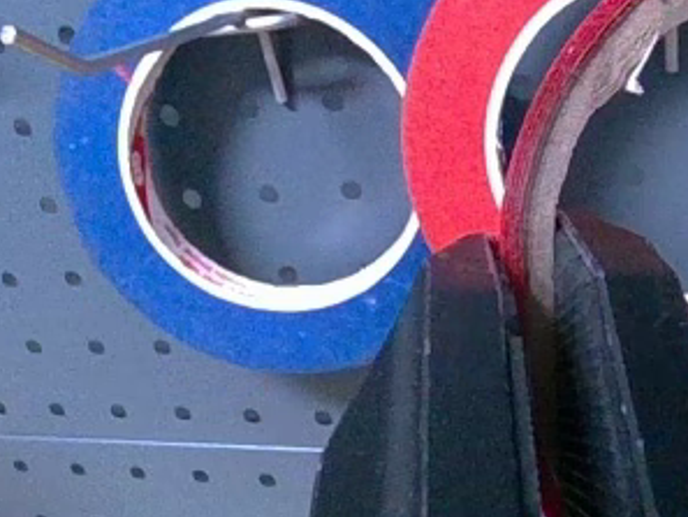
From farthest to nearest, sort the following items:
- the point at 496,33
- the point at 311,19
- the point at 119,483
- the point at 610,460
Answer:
the point at 119,483
the point at 311,19
the point at 496,33
the point at 610,460

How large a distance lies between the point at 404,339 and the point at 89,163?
177 mm

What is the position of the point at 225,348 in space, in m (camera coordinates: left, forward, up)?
(0.031, 0.252, -0.024)

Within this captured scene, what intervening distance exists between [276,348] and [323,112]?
0.212 feet

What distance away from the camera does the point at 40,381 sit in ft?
1.022

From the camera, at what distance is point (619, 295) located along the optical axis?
2.95 inches

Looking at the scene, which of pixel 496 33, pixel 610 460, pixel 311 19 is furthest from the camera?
pixel 311 19

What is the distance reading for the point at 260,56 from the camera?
0.226 meters

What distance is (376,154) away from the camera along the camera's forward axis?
229 millimetres

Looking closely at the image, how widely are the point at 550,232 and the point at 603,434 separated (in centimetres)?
2.5

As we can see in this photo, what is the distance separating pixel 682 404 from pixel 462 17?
0.429 feet

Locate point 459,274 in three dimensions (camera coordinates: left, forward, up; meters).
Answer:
(-0.011, 0.082, -0.001)

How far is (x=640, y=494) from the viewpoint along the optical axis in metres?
0.061

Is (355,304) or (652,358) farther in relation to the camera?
(355,304)

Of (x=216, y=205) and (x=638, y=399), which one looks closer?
(x=638, y=399)

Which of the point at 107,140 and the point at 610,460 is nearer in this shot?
the point at 610,460

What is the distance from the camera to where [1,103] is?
0.853 ft

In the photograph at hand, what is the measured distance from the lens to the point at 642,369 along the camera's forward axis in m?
0.068

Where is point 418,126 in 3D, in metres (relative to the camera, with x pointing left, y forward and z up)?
(-0.016, 0.194, 0.028)

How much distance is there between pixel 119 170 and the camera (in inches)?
9.32

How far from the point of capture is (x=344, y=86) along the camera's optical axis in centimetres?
22.3

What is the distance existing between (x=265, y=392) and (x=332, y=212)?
2.79 inches

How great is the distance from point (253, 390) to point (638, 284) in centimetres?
21.8
